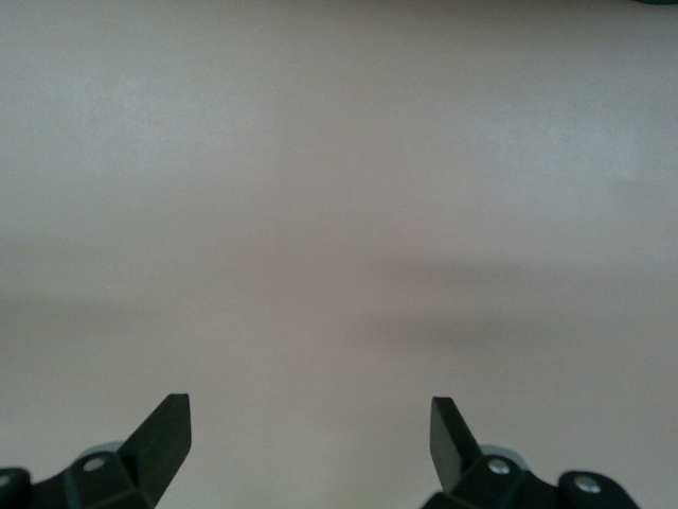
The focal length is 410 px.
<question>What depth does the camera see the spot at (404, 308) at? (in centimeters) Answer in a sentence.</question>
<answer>The distance from the camera to the spot at (404, 308) is 58.2 cm.</answer>
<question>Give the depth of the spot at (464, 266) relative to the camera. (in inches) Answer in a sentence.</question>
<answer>The spot at (464, 266) sits 22.6 in from the camera.</answer>
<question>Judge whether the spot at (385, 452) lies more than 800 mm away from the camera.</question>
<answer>No.</answer>
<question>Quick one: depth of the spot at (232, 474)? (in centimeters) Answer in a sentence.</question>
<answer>The distance from the camera to the spot at (232, 474) is 61.8 cm.</answer>
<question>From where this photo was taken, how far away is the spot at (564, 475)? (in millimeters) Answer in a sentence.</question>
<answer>Relative to the camera, the spot at (564, 475) sits at a depth of 101 mm.</answer>
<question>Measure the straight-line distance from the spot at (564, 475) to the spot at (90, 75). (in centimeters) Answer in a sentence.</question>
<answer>A straight line from the spot at (564, 475) to the spot at (90, 75) would be 61.1 cm long.</answer>
